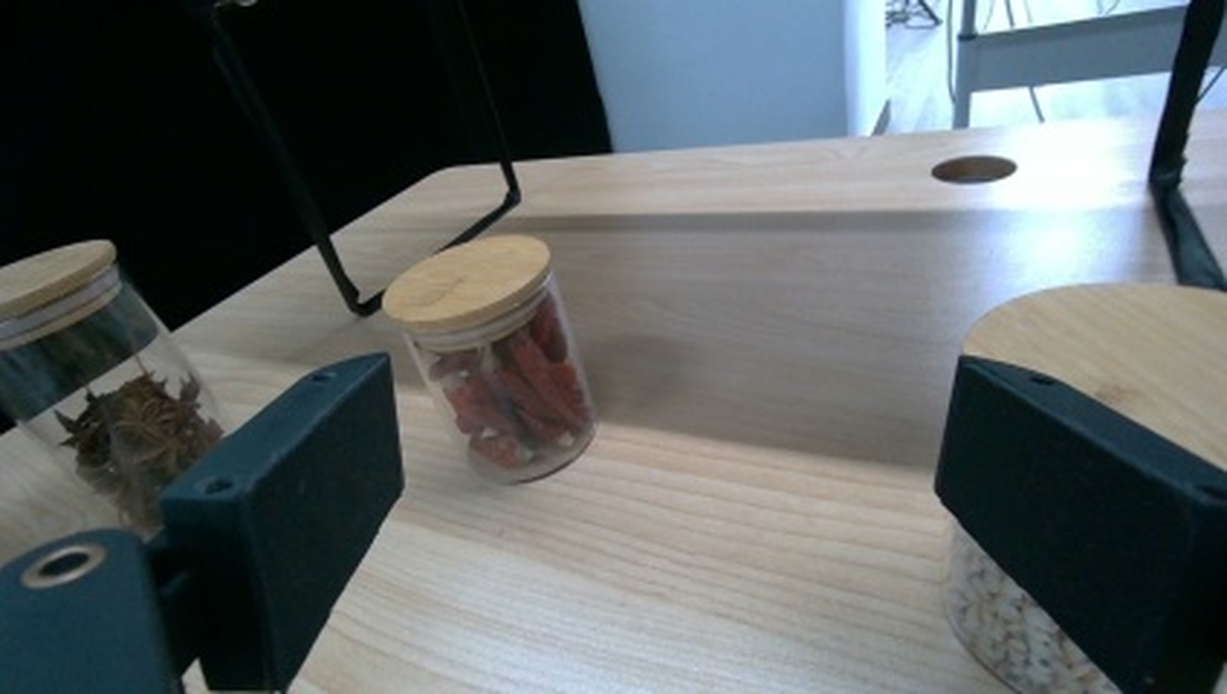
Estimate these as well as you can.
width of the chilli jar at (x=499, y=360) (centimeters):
6.0
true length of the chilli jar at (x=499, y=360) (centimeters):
10.3
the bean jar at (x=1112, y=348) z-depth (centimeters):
13.1
